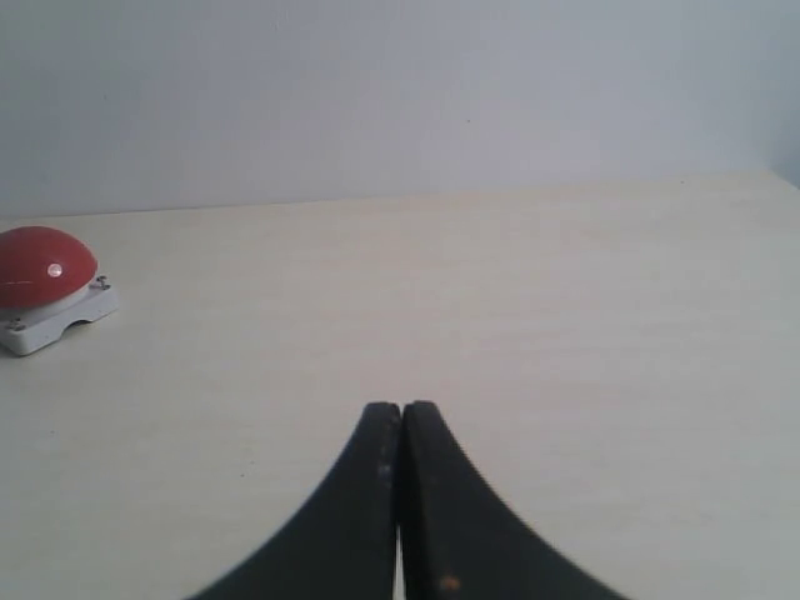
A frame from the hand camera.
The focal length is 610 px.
> how far forward must the claw go to be level with the red button
Report lengths in cm.
34.0cm in the pointing direction.
> Which way, and how far, should the hand shift sideways to be centered on the red button in cm?
Approximately 26.0cm to the left.
